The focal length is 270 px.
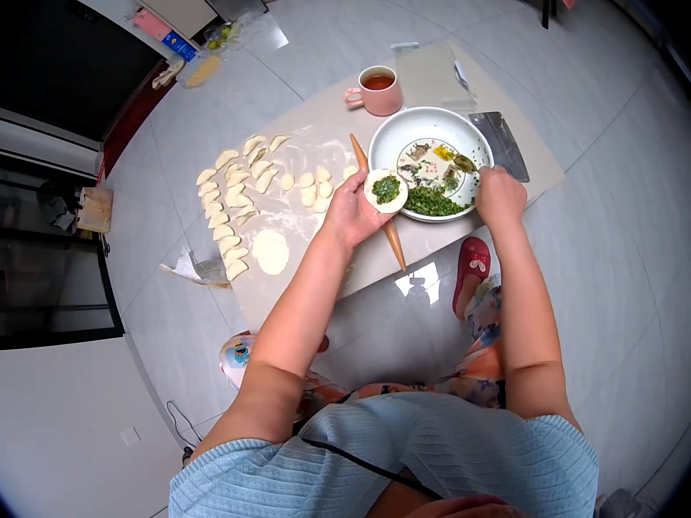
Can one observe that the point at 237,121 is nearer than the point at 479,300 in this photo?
No

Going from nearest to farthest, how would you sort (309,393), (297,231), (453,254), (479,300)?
(309,393) < (297,231) < (479,300) < (453,254)

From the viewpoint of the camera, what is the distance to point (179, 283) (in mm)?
1055

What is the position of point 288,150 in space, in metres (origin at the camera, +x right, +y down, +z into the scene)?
(-0.136, -0.264, 0.601)

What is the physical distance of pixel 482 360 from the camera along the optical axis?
0.40m

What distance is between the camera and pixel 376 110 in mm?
540

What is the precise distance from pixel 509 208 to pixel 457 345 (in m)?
0.63

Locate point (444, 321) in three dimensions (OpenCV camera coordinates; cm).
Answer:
(32.4, 20.0, 81.1)

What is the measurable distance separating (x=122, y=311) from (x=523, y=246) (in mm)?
1930

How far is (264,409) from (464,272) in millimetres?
690

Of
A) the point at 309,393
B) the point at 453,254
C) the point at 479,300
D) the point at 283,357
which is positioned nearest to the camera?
the point at 283,357

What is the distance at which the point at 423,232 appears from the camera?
0.50 meters

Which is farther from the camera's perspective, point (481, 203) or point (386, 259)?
point (386, 259)

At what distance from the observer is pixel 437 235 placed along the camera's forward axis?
0.50 m

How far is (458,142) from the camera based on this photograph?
500 millimetres

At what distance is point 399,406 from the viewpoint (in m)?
0.32

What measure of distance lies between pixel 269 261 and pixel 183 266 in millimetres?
373

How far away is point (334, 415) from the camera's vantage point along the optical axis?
0.30 m

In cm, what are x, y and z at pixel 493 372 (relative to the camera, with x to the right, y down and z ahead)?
(25.2, 19.0, 37.2)

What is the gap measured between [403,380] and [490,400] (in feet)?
1.67

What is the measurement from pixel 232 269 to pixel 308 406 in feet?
1.17

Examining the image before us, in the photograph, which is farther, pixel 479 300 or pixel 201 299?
pixel 201 299

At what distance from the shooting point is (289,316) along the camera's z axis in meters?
0.35
